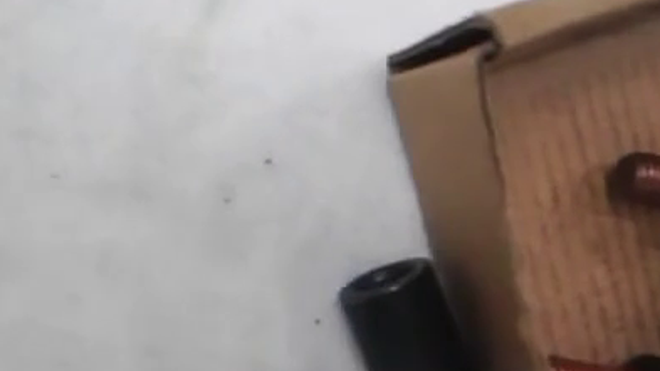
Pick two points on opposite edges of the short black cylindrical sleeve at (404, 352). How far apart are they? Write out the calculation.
Actual span ~ 1.8 cm
Opposite edges: (366, 369), (459, 330)
Span in the image = sqrt((459 - 366)**2 + (369 - 330)**2) = 101 px
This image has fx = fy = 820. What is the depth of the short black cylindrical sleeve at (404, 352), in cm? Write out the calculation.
Distance from the camera = focal length * actual span / span in the image = 820 * 1.8 / 101 = 14.6 cm
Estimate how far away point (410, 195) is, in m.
0.16
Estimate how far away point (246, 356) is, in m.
0.15
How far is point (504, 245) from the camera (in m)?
0.13
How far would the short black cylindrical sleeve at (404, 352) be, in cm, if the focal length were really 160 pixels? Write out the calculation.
Distance from the camera = focal length * actual span / span in the image = 160 * 1.8 / 101 = 2.9 cm
